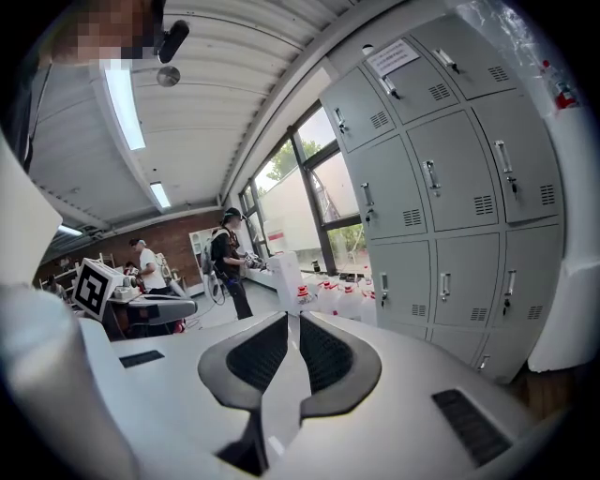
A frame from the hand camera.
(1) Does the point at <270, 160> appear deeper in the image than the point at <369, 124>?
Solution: Yep
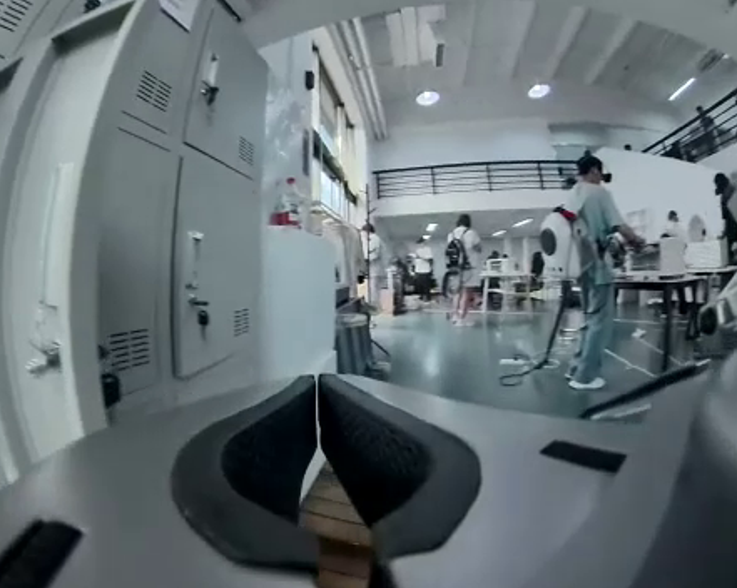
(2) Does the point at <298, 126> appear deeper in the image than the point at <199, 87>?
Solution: Yep
